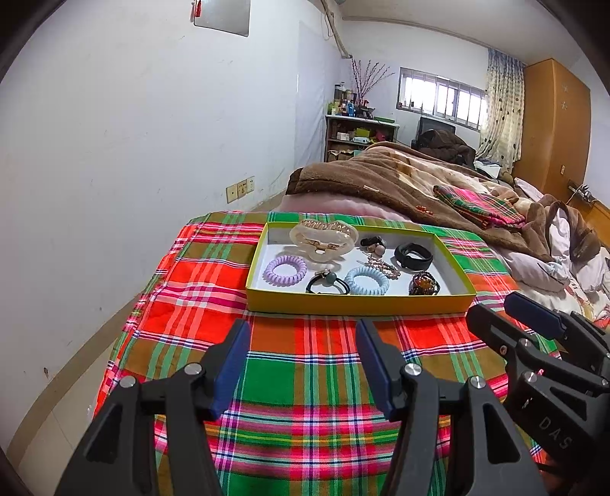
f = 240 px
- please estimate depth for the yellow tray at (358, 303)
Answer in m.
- 0.232m
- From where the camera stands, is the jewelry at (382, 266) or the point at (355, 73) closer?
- The jewelry at (382, 266)
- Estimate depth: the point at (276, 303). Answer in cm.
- 23.6cm
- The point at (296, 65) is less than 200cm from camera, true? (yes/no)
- Yes
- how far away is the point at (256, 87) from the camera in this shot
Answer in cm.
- 105.2cm
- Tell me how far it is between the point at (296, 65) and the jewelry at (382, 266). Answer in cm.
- 176.2cm
